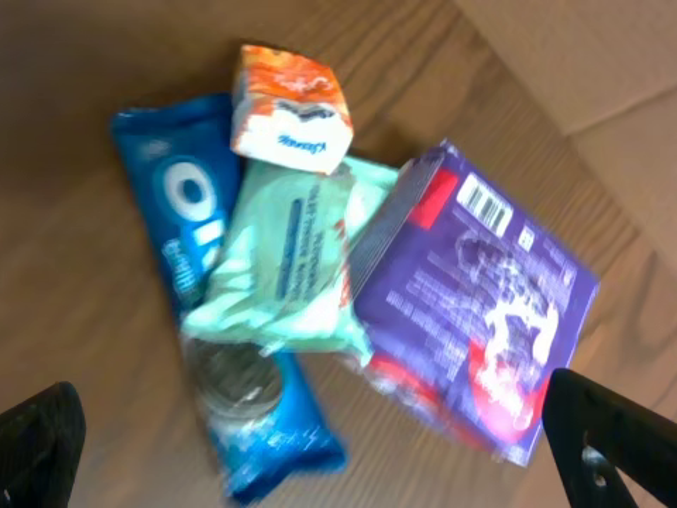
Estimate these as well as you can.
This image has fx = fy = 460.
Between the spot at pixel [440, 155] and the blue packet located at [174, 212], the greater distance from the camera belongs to the spot at pixel [440, 155].
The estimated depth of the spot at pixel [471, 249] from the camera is 10 inches.
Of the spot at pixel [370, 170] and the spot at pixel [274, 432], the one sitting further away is the spot at pixel [370, 170].
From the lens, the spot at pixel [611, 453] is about 3 inches away.
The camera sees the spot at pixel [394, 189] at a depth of 10 inches.
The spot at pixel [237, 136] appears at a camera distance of 8 inches.
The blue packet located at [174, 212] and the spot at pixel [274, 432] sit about 5 inches from each other.
